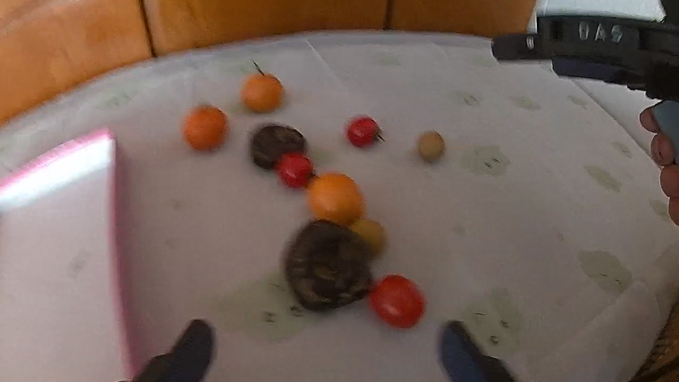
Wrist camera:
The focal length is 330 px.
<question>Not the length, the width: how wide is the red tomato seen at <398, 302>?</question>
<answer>about 3.0cm</answer>
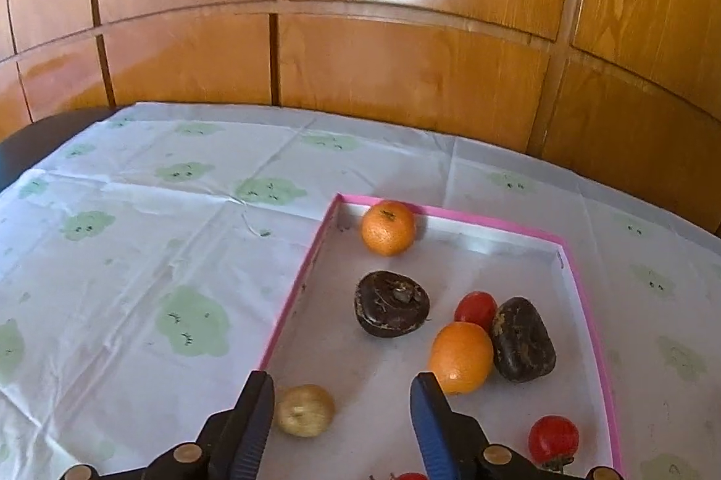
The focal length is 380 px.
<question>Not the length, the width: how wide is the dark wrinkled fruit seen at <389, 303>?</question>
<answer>about 4.4cm</answer>
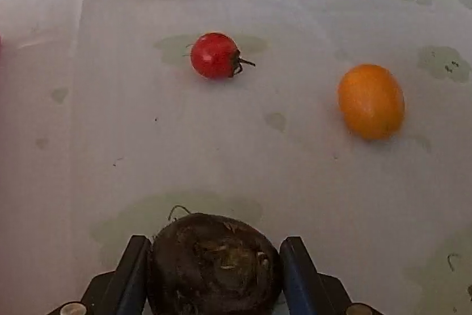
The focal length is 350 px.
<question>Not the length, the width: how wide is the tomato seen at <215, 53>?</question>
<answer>about 2.5cm</answer>
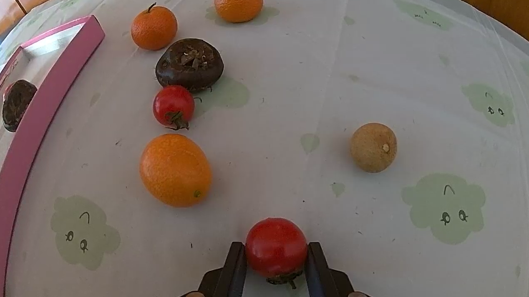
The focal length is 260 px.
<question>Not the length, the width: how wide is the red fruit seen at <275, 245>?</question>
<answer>about 2.7cm</answer>
